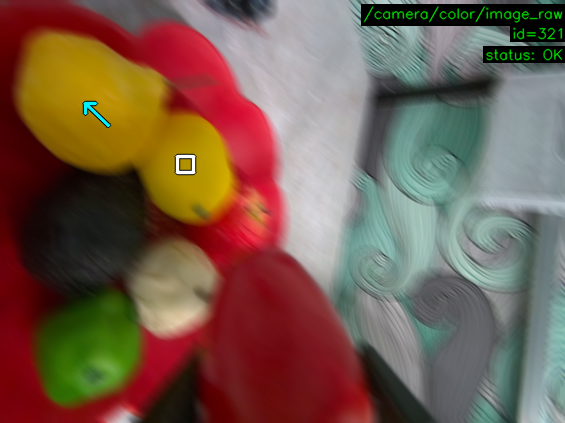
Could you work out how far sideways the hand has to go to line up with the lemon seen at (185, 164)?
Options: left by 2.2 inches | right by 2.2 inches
left by 2.2 inches
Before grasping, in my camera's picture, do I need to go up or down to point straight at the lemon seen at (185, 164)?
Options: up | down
up
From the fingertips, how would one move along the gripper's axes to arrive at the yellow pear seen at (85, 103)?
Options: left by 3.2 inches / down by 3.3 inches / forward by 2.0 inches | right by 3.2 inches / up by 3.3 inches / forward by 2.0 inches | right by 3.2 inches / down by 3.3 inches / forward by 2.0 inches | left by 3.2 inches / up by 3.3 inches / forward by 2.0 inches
left by 3.2 inches / up by 3.3 inches / forward by 2.0 inches
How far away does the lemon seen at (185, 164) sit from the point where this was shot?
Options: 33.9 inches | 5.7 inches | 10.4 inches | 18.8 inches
5.7 inches
